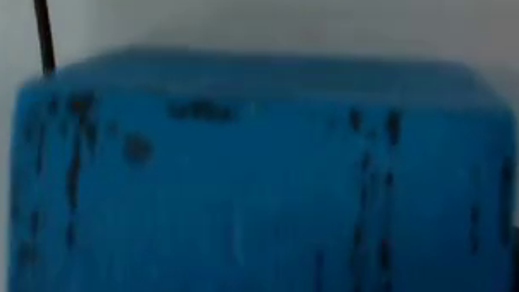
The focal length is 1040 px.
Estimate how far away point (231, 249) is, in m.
0.099
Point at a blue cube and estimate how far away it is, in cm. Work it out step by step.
Location: (274, 231)
Opposite edges: (11, 226), (511, 226)
Size in pixels = 511 − 11 = 500 px
Actual size ≈ 4.7 cm
Depth = focal length × actual size / size in pixels = 1040 × 4.7 / 500 = 9.8 cm
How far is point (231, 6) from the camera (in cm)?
15.1
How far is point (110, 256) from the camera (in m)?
0.102
